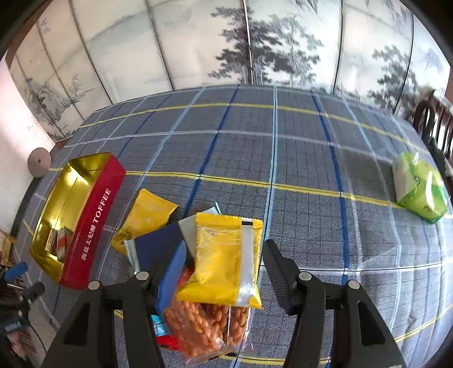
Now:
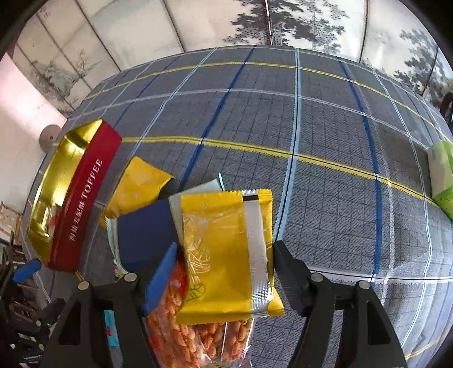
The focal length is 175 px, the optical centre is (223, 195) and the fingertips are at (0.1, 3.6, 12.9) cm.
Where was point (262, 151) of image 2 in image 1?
[247, 184]
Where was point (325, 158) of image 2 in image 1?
[297, 185]
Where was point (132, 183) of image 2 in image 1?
[144, 210]
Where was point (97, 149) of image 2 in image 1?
[106, 179]
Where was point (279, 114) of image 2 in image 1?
[260, 152]
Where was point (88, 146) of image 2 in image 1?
[97, 176]
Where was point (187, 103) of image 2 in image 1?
[183, 143]
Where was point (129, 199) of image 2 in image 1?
[142, 223]
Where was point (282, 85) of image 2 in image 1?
[262, 125]
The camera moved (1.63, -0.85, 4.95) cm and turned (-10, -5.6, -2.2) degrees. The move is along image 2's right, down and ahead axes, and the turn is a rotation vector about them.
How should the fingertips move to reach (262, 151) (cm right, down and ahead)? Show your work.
In image 1: (247, 184)
Lens distortion: small
With the camera's turn undone = (247, 184) rotated by (10, 5.6, 2.2) degrees = (267, 153)
Disparity in x = 267 − 262 = 5 px, too small to triangulate
Estimated depth ≈ 17.5 cm
Right of the camera ≈ 4.1 cm
Down from the camera ≈ -4.6 cm
Offset = (right, down, depth) − fingertips = (4.1, -4.6, 17.5) − (0.1, 3.6, 12.9) = (4.0, -8.2, 4.6) cm
Between the fingers? no
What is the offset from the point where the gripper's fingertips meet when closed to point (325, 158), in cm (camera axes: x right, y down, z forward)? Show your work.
In image 1: (297, 185)
Lens distortion: too large to triangulate
Estimated depth ≈ 15.8 cm
Right of the camera ≈ 10.8 cm
Down from the camera ≈ -4.0 cm
Offset = (right, down, depth) − fingertips = (10.8, -4.0, 15.8) − (0.1, 3.6, 12.9) = (10.7, -7.6, 2.9) cm
Between the fingers? no
